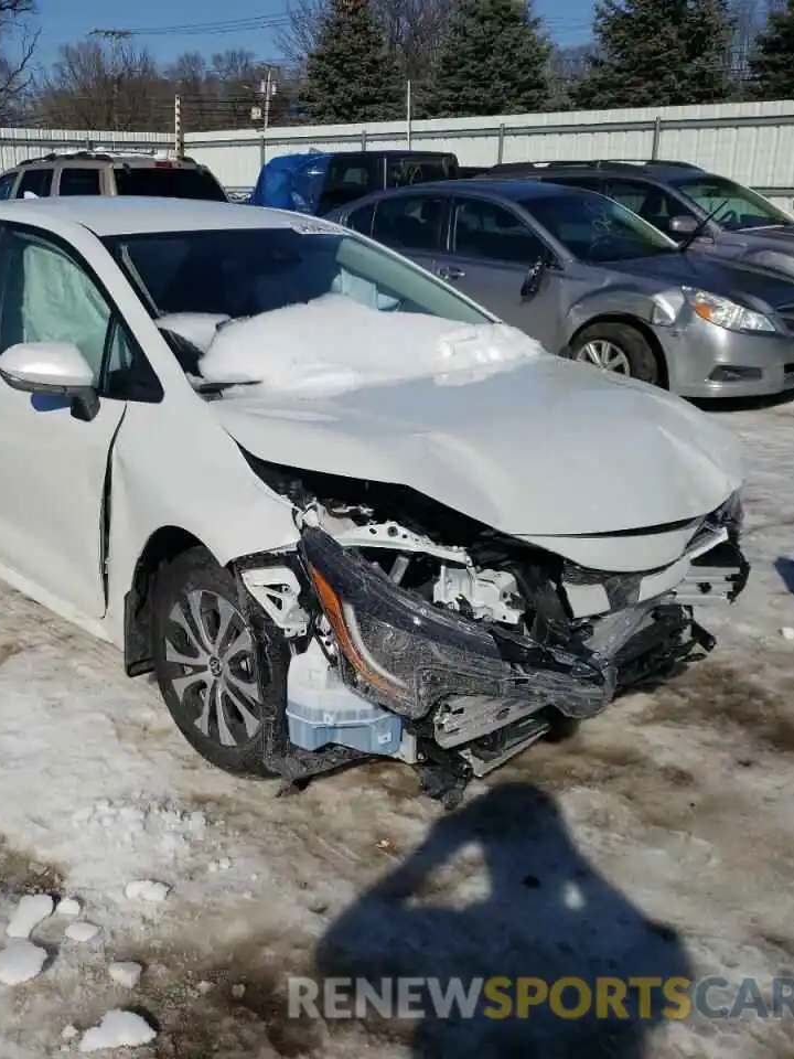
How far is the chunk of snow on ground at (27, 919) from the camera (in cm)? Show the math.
Edge pixels: (47, 894), (7, 936)
Physical size ≈ 15.5 cm
Apparent size = √((47 - 7)² + (936 - 894)²) = 58 px
Focal length ≈ 1090 px
Depth = focal length × physical size / apparent size = 1090 × 15.5 / 58 = 291.3 cm
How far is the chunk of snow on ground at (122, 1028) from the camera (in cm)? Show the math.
Edge pixels: (80, 1040), (156, 1031)
Physical size ≈ 18.0 cm
Apparent size = √((156 - 80)² + (1040 - 1031)²) = 77 px
Depth = focal length × physical size / apparent size = 1090 × 18.0 / 77 = 254.8 cm
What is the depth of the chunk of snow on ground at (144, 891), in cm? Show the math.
Edge pixels: (124, 887), (168, 894)
Physical size ≈ 12.4 cm
Apparent size = √((168 - 124)² + (894 - 887)²) = 45 px
Depth = focal length × physical size / apparent size = 1090 × 12.4 / 45 = 300.4 cm
